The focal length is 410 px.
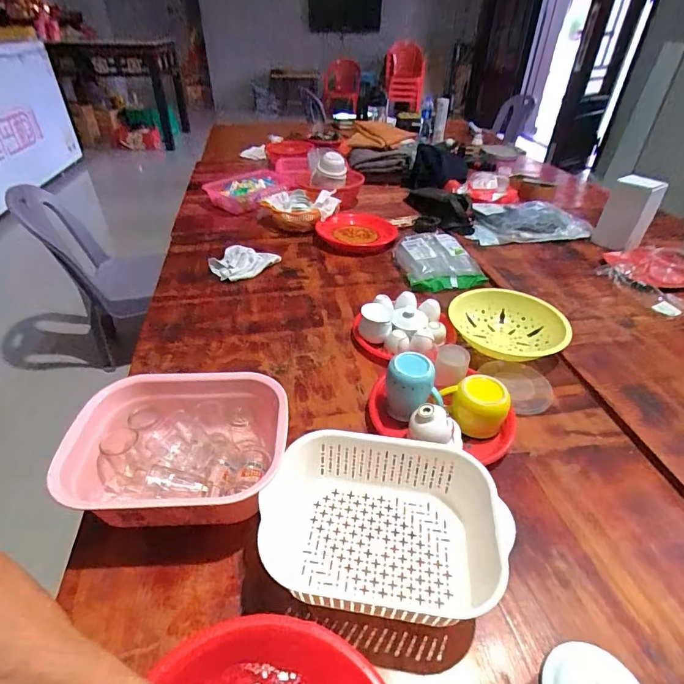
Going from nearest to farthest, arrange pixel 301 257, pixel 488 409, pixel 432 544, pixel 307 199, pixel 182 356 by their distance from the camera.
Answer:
pixel 432 544 < pixel 488 409 < pixel 182 356 < pixel 301 257 < pixel 307 199

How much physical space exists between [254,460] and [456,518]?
309mm

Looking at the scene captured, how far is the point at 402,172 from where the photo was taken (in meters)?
1.765

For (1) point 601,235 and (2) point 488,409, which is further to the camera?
(1) point 601,235

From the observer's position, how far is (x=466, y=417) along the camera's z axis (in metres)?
0.716

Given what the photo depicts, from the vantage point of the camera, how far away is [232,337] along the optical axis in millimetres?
939

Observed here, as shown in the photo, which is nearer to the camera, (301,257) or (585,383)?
(585,383)

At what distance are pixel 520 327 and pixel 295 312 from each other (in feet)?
1.781

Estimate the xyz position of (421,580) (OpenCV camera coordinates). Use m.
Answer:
(0.103, 0.311, 0.539)

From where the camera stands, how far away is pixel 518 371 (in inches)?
34.15

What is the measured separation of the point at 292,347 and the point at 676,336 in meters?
0.880

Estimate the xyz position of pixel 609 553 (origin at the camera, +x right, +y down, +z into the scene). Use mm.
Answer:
(372, 294, 575)

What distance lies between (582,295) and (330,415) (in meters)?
0.806

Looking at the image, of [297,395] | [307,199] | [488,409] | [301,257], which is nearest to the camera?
[488,409]

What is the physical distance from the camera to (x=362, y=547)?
0.573 metres

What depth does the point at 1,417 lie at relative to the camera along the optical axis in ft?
5.254

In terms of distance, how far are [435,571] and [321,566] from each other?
0.152 m

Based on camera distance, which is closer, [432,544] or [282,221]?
[432,544]

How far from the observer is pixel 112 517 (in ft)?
1.834

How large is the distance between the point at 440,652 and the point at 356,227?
117.0 centimetres

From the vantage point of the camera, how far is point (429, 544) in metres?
0.578

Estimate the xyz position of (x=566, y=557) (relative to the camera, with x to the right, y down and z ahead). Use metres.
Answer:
(0.306, 0.294, 0.565)

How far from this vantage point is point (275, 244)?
1336mm
